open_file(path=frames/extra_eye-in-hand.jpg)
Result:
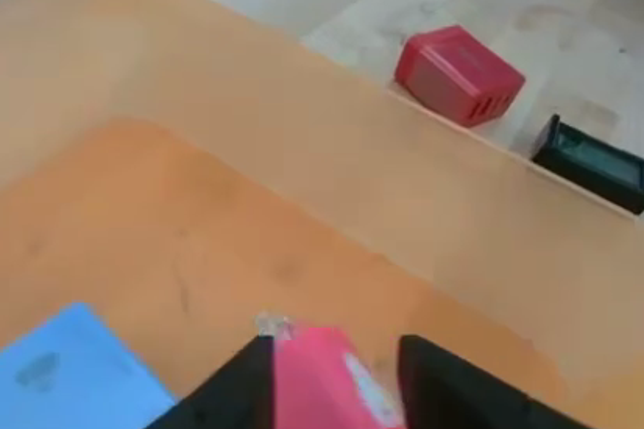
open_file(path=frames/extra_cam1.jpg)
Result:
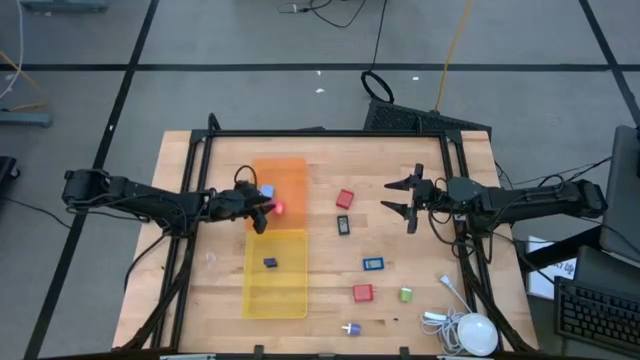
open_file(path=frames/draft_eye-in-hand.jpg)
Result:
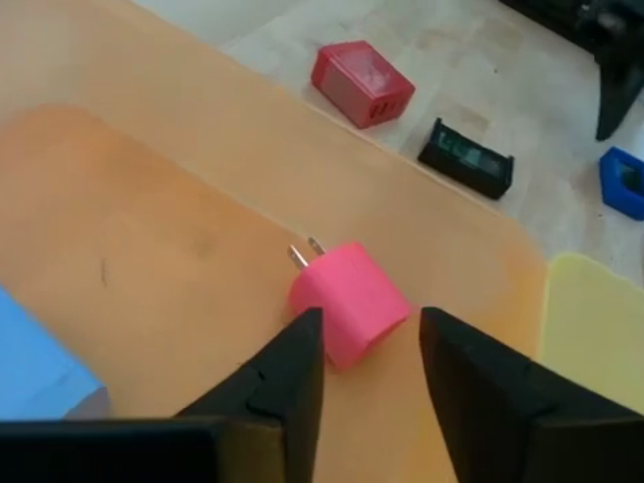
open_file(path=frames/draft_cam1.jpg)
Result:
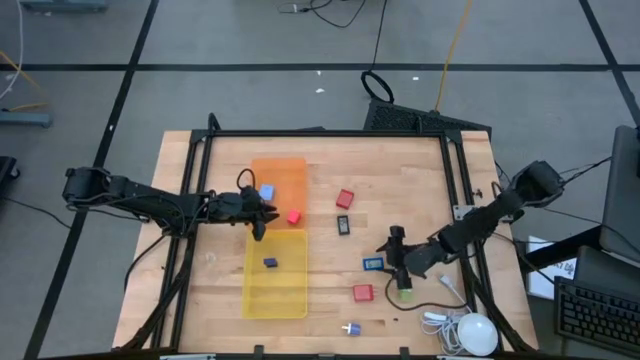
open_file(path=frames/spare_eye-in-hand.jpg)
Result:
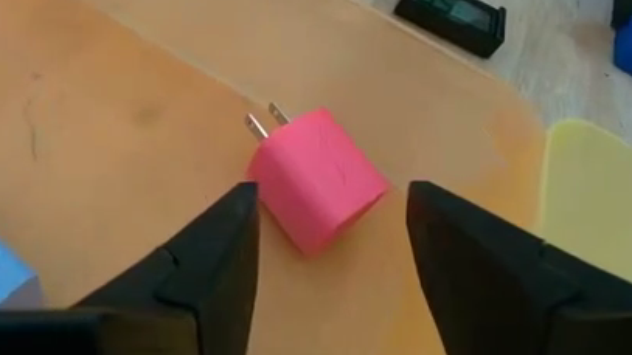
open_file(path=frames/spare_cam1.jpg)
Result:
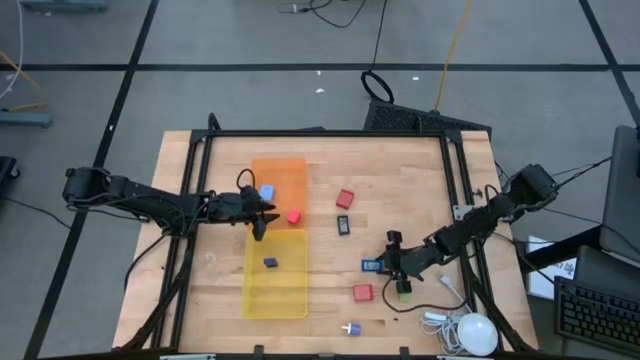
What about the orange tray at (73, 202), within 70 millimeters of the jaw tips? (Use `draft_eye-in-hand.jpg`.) No
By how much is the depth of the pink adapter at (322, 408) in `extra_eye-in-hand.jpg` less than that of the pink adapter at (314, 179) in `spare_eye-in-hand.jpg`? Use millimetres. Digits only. 30
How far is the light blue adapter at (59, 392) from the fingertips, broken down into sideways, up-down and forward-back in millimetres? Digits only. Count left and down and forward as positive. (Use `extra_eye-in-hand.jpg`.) 72, 24, 20
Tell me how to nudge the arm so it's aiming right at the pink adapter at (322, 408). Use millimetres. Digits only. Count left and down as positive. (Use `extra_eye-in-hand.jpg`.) 1, 29
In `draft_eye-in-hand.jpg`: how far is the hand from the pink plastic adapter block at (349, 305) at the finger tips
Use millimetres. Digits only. 59
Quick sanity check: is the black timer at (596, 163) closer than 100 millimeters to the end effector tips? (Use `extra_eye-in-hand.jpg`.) No
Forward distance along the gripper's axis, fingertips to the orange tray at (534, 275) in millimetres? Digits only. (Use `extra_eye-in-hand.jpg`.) 83
